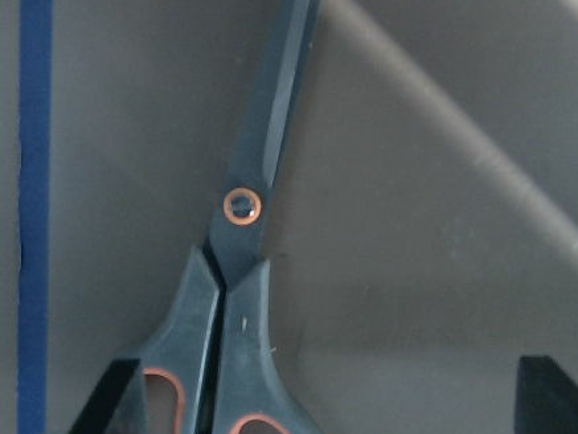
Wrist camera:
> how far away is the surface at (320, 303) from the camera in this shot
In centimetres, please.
About 18.4 cm.
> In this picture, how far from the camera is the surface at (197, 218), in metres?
About 0.184 m.
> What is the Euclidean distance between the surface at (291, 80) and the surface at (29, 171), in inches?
About 3.3 in.
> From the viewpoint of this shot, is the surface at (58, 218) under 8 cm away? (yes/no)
No.
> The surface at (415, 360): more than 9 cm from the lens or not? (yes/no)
Yes.
